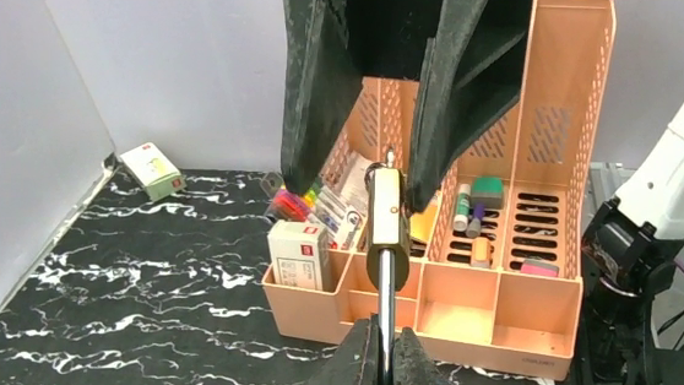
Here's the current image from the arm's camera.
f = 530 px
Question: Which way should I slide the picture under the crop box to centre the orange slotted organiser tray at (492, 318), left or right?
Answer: Left.

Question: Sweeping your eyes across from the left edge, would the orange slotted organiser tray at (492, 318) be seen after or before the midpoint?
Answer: After.

